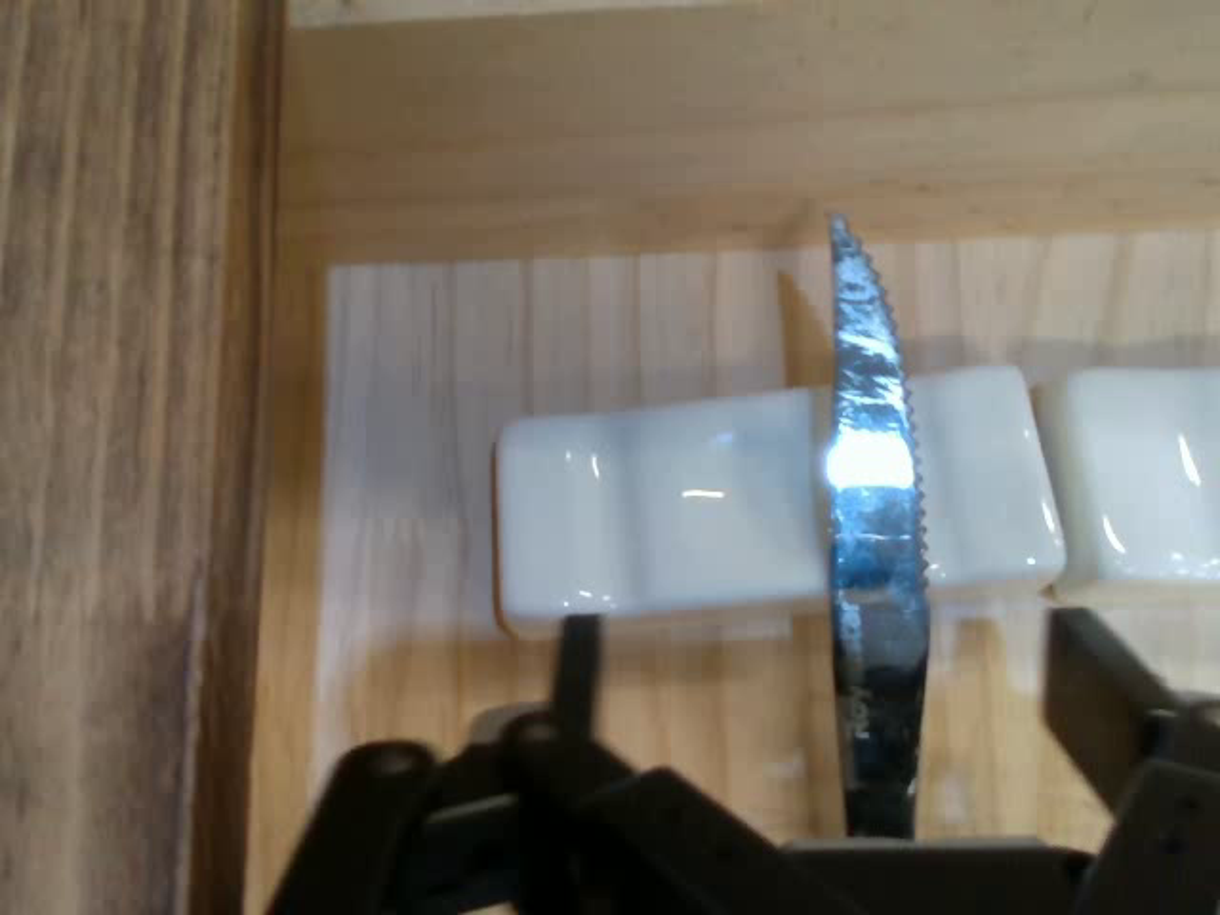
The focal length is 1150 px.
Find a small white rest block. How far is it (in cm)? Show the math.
Location: (1129, 433)
Edge pixels: (1127, 370), (1127, 601)
Size in the image = 601 - 370 = 231 px
Actual size ~ 4.4 cm
Distance from the camera = focal length * actual size / size in the image = 1150 * 4.4 / 231 = 21.9 cm
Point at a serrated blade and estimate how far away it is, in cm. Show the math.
Location: (879, 582)
Edge pixels: (832, 527), (921, 524)
Size in the image = sqrt((921 - 832)**2 + (527 - 524)**2) = 89 px
Actual size ~ 1.6 cm
Distance from the camera = focal length * actual size / size in the image = 1150 * 1.6 / 89 = 20.7 cm
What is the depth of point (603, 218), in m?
0.232
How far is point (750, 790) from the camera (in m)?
0.227
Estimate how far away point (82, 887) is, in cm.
12.5
